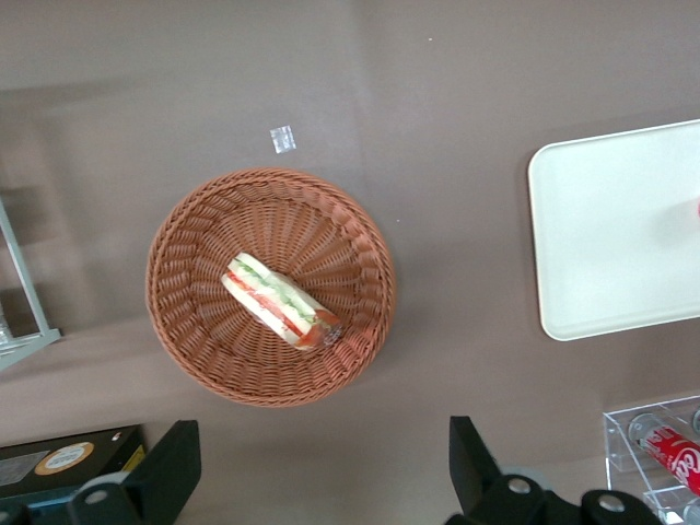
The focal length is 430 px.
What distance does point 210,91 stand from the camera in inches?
20.28

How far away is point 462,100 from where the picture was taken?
1.727 feet

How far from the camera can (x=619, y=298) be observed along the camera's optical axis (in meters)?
0.576

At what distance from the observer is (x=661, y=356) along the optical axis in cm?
59.6

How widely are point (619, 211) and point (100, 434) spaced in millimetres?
756

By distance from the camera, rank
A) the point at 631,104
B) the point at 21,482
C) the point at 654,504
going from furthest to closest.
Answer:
the point at 654,504, the point at 631,104, the point at 21,482

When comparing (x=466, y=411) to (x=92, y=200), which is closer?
(x=92, y=200)

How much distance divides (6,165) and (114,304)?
0.212 metres

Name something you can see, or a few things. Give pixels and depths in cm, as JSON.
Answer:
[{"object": "round reddish-brown basket", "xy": [187, 349], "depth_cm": 52.6}, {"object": "cream tray", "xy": [614, 242], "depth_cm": 56.2}, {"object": "sandwich", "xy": [281, 301], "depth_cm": 46.6}]

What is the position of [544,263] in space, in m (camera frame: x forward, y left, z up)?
(0.563, -0.254, 0.008)

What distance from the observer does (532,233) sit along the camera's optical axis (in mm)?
559

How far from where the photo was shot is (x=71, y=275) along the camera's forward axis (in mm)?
550

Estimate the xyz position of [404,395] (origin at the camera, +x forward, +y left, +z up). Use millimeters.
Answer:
(594, -71, -177)

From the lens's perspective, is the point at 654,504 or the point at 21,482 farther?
the point at 654,504

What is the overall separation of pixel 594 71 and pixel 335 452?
0.610 m

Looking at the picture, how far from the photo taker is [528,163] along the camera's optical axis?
1.779 feet

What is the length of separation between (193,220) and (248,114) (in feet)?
0.485

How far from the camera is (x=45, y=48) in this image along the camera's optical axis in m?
0.501
